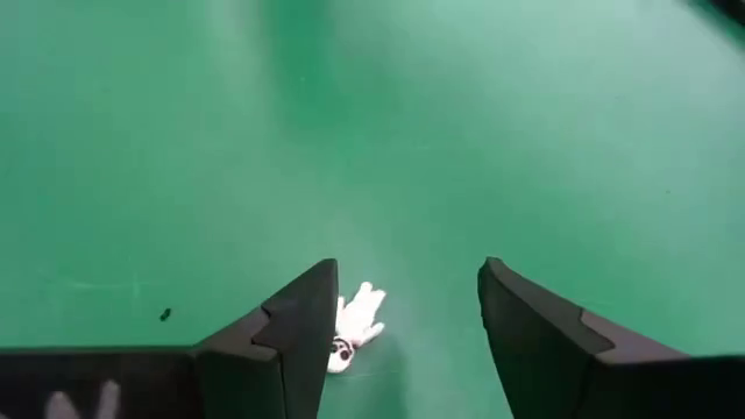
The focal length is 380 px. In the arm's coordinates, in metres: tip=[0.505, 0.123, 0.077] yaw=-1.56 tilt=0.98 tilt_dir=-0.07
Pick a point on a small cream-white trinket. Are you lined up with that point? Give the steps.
Small cream-white trinket: at (353, 326)
Going straight down, the gripper lands at: (389, 324)
Error right in the picture ≈ -0.014 m
Error up in the picture ≈ -0.003 m
Picture right, in the arm's axes = (cos(yaw), sin(yaw)) = (cos(-1.56), sin(-1.56)) = (0.011, -1.000)
Picture up, in the arm's axes = (-sin(yaw), cos(yaw)) = (1.000, 0.011)
Move = error right * picture right + error up * picture up = -0.014 * (0.011, -1.000) + (-0.003) * (1.000, 0.011) = (-0.003, 0.014) m
New position = tip + move = (0.505, 0.123) + (-0.003, 0.014) = (0.502, 0.137) m
Length of the move = sqrt((-0.003)^2 + 0.014^2) = 0.014 m
Lined up (within 0.02 m)? 0.014 < 0.02, so yes
